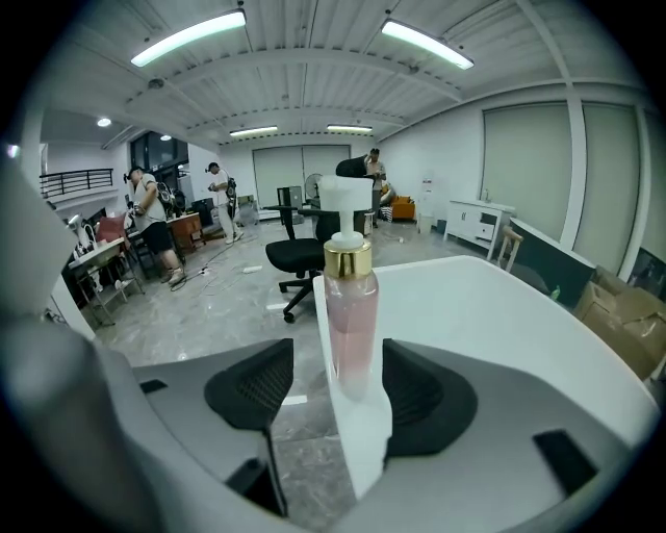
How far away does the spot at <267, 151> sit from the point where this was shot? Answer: 441.2 centimetres
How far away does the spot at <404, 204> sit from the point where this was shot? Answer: 391.1 centimetres
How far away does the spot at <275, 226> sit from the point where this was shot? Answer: 425.7 centimetres
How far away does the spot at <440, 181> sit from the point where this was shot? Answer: 289.5 centimetres
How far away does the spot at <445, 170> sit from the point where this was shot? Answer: 268.0 centimetres
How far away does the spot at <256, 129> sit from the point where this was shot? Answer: 295.8 centimetres
